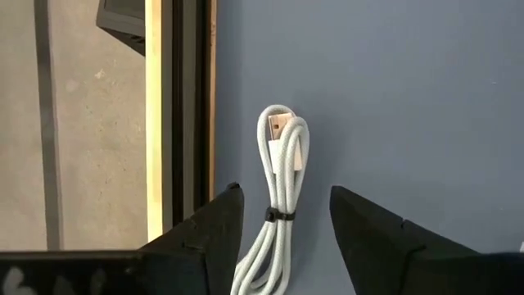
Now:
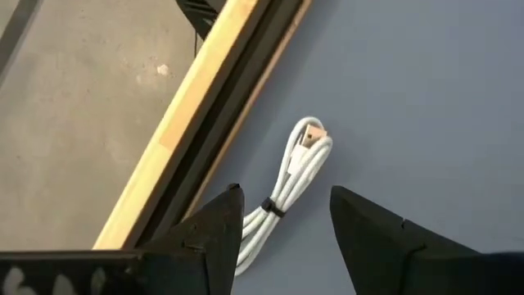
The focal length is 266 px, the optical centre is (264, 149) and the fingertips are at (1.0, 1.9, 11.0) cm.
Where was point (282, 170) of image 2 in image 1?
[266, 171]
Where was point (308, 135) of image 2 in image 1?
[274, 126]
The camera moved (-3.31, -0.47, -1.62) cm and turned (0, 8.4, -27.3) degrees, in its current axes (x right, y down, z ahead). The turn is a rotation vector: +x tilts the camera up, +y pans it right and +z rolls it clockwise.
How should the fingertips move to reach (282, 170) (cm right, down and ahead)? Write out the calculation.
In image 1: (266, 171)
Lens distortion: small
Corrected for the turn = (266, 171) rotated by (0, -8.4, 27.3) degrees = (218, 161)
Disparity in x = 218 - 282 = -64 px
Pixels from centre = 218 - 264 = -46 px
Depth = (focal length * move right - pixels from centre * move ahead) / disparity = (266 * (-3.31) - (-46) * (-1.62)) / (-64) = (-880.46 - 74.52) / (-64) = -954.98 / (-64) = 14.9 cm
Right of the camera = (x - centre x) * depth / focal length = (282 - 264) * 14.9 / 266 = 1.0 cm
Down from the camera = (y - centre y) * depth / focal length = (170 - 149) * 14.9 / 266 = 1.2 cm
From the fingertips = (right, down, depth) - fingertips = (1.0, 1.2, 14.9) - (1.0, 1.9, 11.0) = (0.0, -0.7, 3.9) cm
If I closed now, would that point be between the fingertips? no
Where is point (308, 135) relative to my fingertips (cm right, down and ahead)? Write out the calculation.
In image 1: (274, 126)
Lens distortion: small
Corrected for the turn = (274, 126) rotated by (0, -8.4, 27.3) degrees = (246, 124)
Disparity in x = 246 - 308 = -62 px
Pixels from centre = 246 - 264 = -18 px
Depth = (focal length * move right - pixels from centre * move ahead) / disparity = (266 * (-3.31) - (-18) * (-1.62)) / (-62) = (-880.46 - 29.16) / (-62) = -909.62 / (-62) = 14.7 cm
Right of the camera = (x - centre x) * depth / focal length = (308 - 264) * 14.7 / 266 = 2.4 cm
Down from the camera = (y - centre y) * depth / focal length = (135 - 149) * 14.7 / 266 = -0.8 cm
From the fingertips = (right, down, depth) - fingertips = (2.4, -0.8, 14.7) - (1.0, 1.9, 11.0) = (1.4, -2.7, 3.7) cm
If I closed now, would that point be between the fingertips? no
